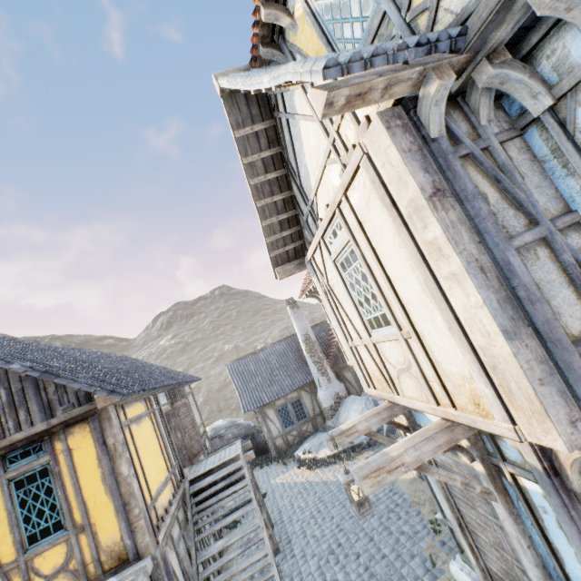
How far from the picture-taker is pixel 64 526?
533 cm

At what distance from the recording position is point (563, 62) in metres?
2.21

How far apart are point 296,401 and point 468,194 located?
16.8 m

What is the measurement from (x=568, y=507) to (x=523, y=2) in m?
3.89

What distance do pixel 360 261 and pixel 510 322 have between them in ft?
6.17

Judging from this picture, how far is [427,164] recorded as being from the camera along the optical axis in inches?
97.3

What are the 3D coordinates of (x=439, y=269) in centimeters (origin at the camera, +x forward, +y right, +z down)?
(255, 131, -19)

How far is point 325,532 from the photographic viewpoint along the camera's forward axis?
344 inches

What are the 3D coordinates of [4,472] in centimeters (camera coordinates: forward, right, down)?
(537, -527, 336)

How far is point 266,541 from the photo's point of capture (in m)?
6.89

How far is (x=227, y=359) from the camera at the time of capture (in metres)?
72.3

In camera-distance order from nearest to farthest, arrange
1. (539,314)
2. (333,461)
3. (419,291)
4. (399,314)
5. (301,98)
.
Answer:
(539,314)
(419,291)
(399,314)
(301,98)
(333,461)

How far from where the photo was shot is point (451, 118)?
257cm

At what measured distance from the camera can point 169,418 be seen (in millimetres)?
10484

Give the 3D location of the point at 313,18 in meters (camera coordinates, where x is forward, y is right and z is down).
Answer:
(3.63, 0.29, -3.40)

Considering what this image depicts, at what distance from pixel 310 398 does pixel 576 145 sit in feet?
56.3

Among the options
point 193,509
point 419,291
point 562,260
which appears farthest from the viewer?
point 193,509

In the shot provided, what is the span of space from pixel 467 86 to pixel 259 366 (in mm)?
17919

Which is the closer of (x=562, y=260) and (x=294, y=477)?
(x=562, y=260)

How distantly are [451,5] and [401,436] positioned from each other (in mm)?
10817

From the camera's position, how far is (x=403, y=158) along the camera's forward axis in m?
2.46

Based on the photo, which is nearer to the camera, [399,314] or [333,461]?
[399,314]
